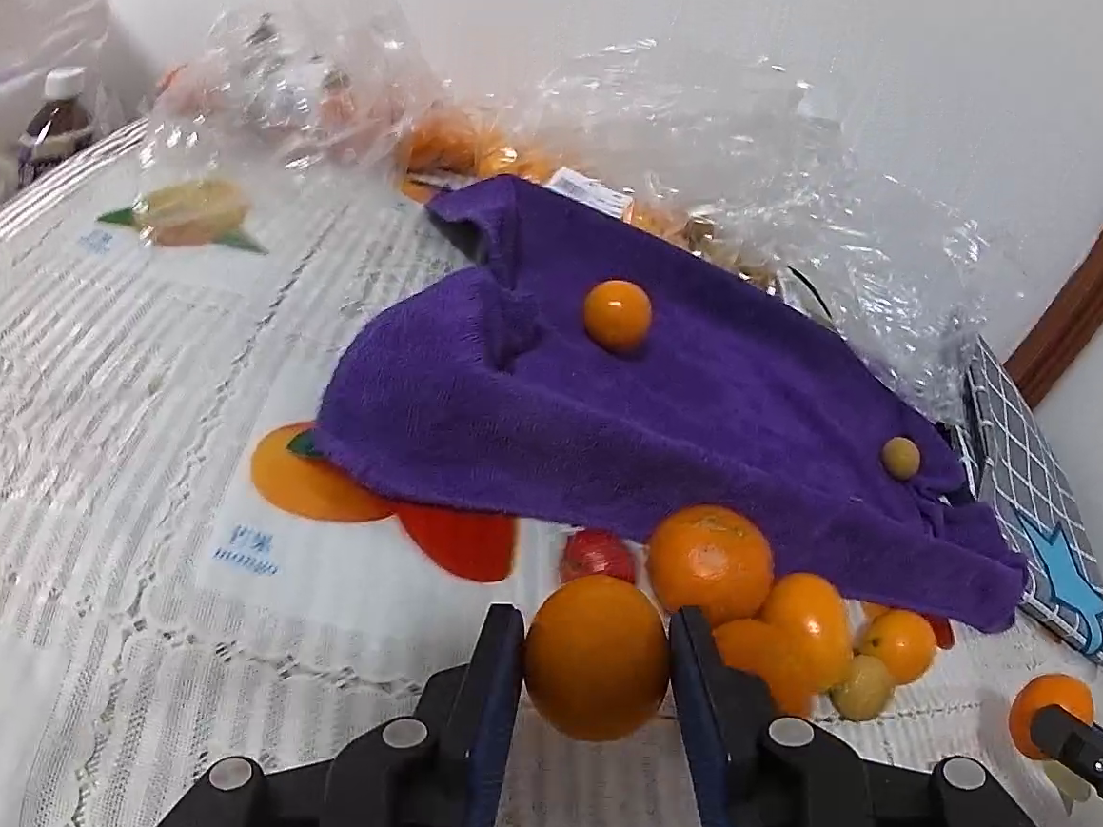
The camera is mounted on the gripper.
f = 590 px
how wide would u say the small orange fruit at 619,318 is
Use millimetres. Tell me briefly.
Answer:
Around 32 mm across.
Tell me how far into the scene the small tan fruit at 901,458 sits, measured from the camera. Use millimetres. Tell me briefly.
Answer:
About 345 mm.
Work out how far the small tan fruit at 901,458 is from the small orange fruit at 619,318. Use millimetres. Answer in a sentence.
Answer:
It's about 215 mm.
